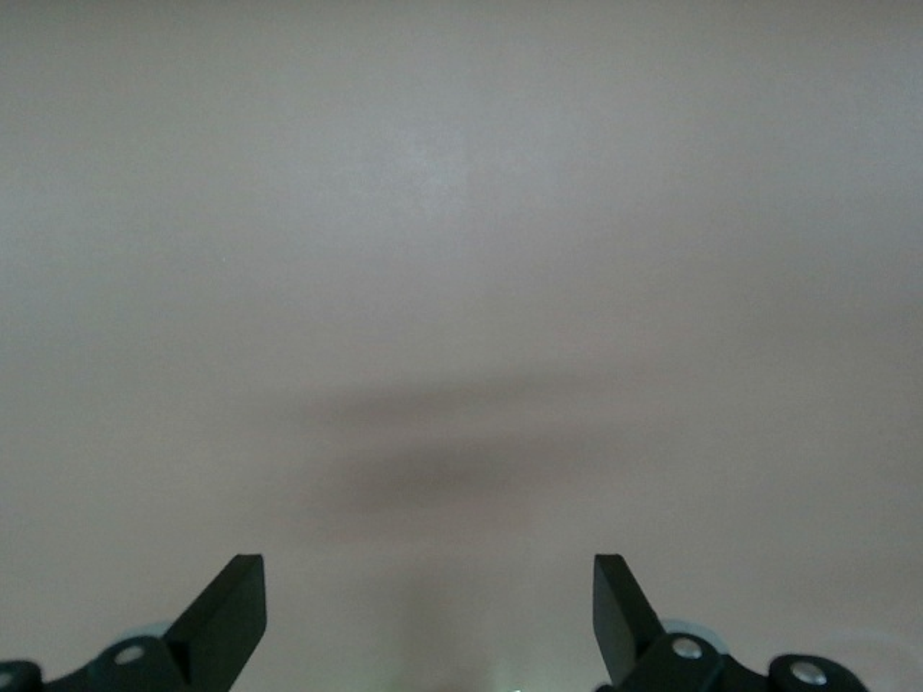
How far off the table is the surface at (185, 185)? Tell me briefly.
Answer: It's 0.0 centimeters up.
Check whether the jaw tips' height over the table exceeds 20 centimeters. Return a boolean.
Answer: True.
